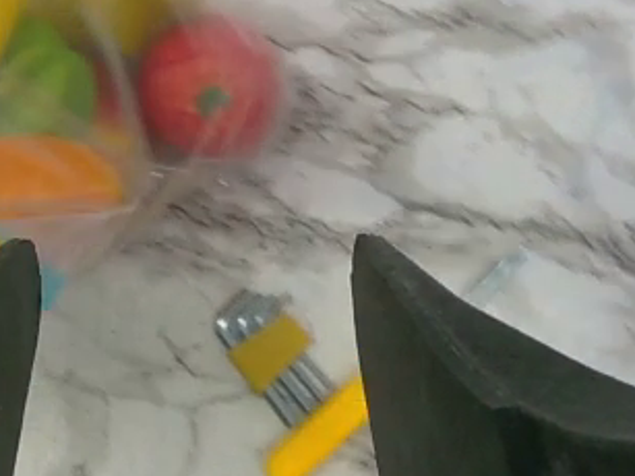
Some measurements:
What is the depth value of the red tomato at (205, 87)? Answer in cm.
Approximately 31.9 centimetres.
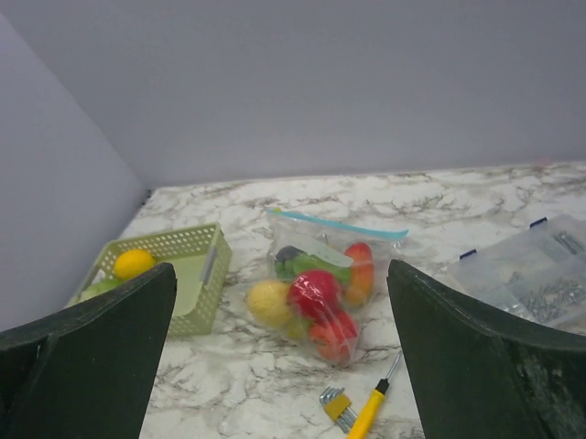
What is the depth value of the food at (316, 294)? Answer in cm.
Approximately 49.7 centimetres.
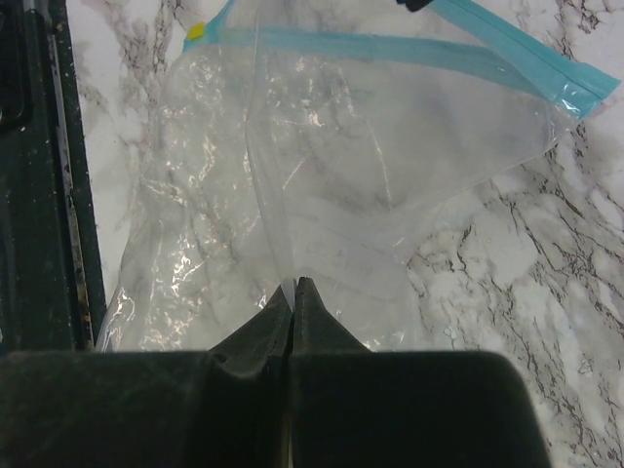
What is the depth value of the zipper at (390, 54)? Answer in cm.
Approximately 25.3 centimetres.
